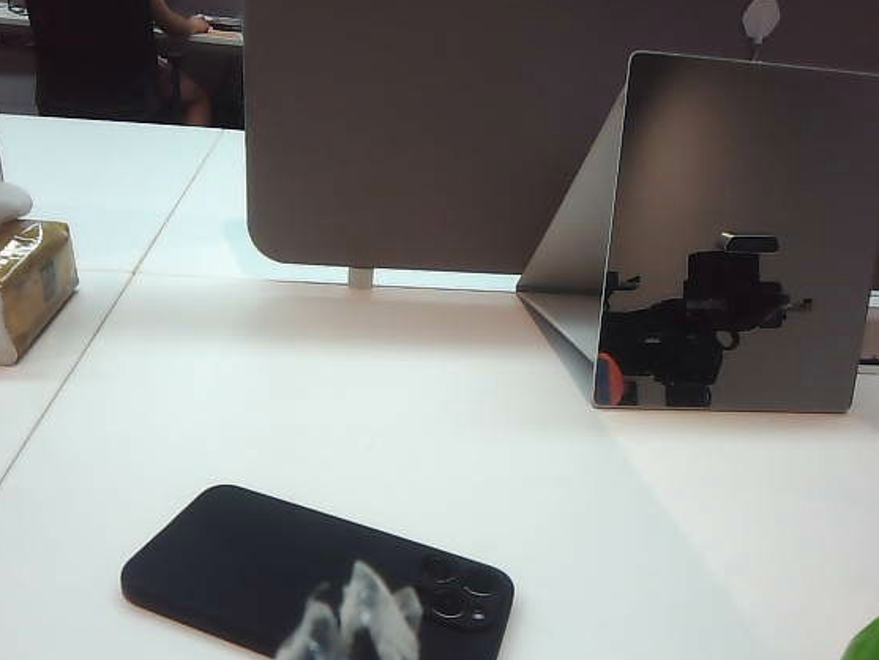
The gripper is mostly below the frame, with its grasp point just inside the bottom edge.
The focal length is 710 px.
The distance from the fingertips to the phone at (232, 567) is 24.1 centimeters.
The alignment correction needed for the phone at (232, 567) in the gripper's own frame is 7.1 centimeters to the left and 15.5 centimeters down.
